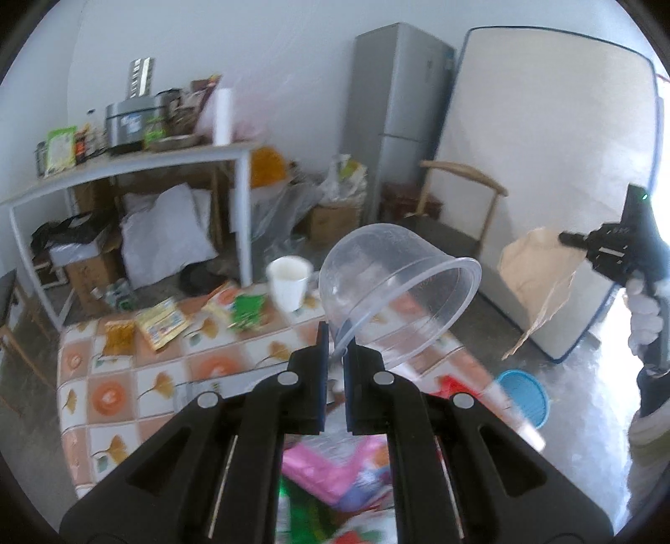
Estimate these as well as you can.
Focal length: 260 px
Side to side, the width of the white cup is about 3 inches.
In this photo, of the table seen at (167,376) and the white cup, the more distant one is the white cup.
